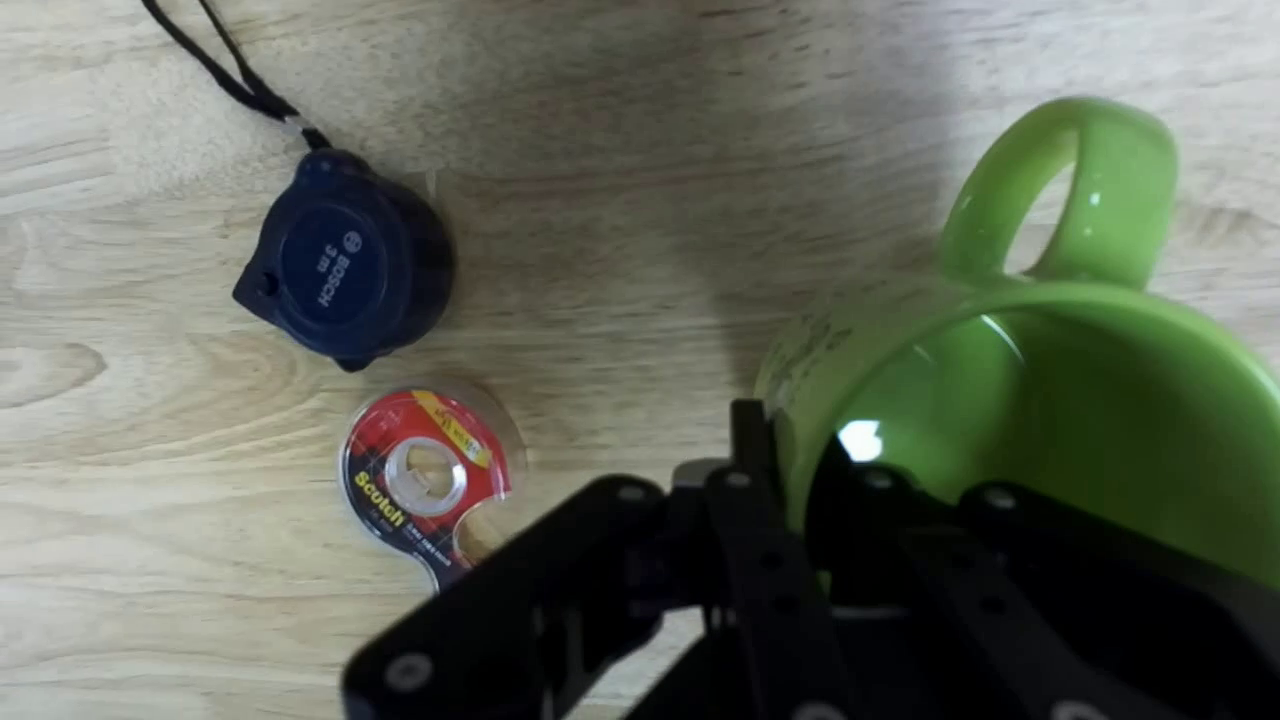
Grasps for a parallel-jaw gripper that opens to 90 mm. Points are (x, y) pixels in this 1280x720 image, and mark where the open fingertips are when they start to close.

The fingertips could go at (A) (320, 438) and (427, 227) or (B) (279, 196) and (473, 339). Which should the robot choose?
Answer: B

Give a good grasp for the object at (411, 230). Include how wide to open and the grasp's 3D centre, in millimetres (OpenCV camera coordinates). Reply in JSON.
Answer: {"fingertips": [[316, 142], [397, 378]], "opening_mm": 85, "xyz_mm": [-100, -36, 256]}

